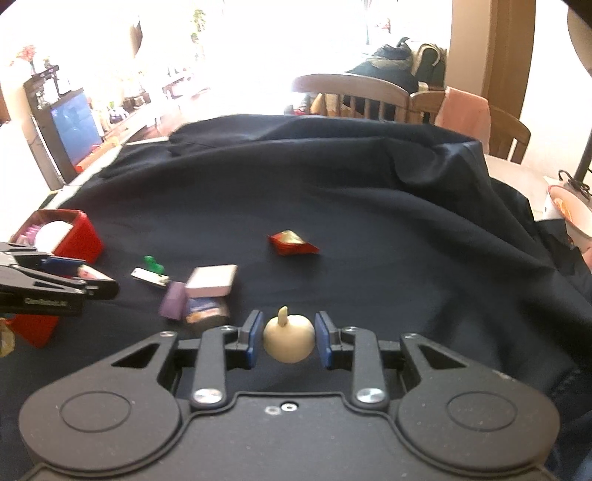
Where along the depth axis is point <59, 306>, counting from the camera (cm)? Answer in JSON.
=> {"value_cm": 13.7}
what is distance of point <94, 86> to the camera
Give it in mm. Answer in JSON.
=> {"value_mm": 1874}
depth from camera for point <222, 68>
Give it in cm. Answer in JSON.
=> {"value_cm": 376.0}
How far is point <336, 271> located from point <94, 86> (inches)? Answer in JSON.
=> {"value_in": 122.8}
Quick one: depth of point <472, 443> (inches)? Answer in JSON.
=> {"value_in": 1.4}
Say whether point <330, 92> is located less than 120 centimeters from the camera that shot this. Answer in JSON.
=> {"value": true}
